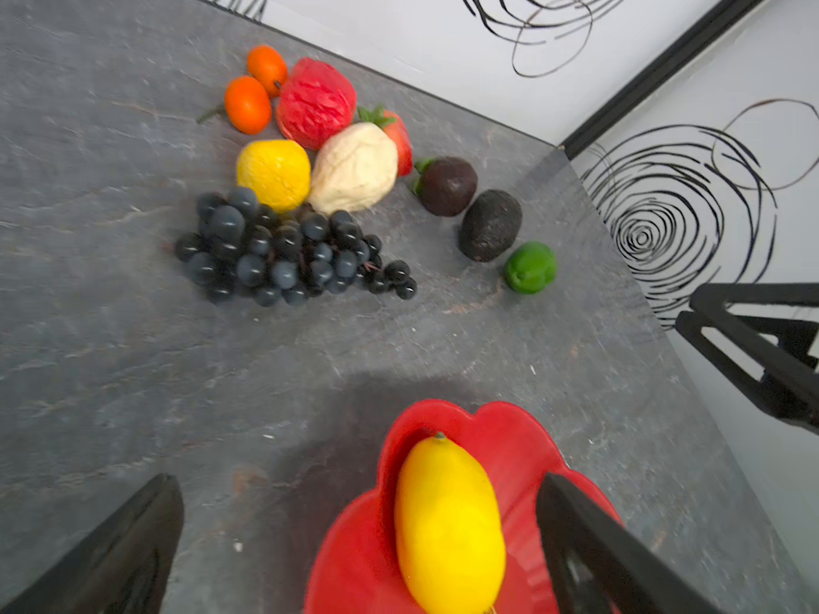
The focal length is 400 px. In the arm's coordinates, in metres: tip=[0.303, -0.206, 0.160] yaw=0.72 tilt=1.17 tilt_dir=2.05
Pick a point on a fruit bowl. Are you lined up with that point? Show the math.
Fruit bowl: at (354, 578)
Going straight down, the gripper lands at: (210, 535)
Gap right in the image ~ 0.074 m
Gap up in the image ~ -0.017 m
Image right, in the arm's axes = (cos(yaw), sin(yaw)) = (cos(0.72), sin(0.72)) = (0.752, 0.659)
Image up, in the arm's axes = (-sin(yaw), cos(yaw)) = (-0.659, 0.752)
Move = gap right * image right + gap up * image up = 0.074 * (0.752, 0.659) + (-0.017) * (-0.659, 0.752) = (0.067, 0.036) m
Target = tip + move = (0.303, -0.206) + (0.067, 0.036) = (0.370, -0.170) m
Distance to move = sqrt(0.067**2 + 0.036**2) = 0.076 m
Lined up (within 0.02 m)? 0.076 >= 0.02, so no
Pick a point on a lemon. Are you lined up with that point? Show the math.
Lemon: at (449, 531)
Going straight down, the gripper lands at: (210, 535)
Gap right in the image ~ 0.109 m
Gap up in the image ~ 0.001 m
Image right, in the arm's axes = (cos(yaw), sin(yaw)) = (cos(0.72), sin(0.72)) = (0.752, 0.659)
Image up, in the arm's axes = (-sin(yaw), cos(yaw)) = (-0.659, 0.752)
Move = gap right * image right + gap up * image up = 0.109 * (0.752, 0.659) + 0.001 * (-0.659, 0.752) = (0.081, 0.073) m
Target = tip + move = (0.303, -0.206) + (0.081, 0.073) = (0.384, -0.133) m
Distance to move = sqrt(0.081**2 + 0.073**2) = 0.109 m
Lined up (within 0.02 m)? 0.109 >= 0.02, so no
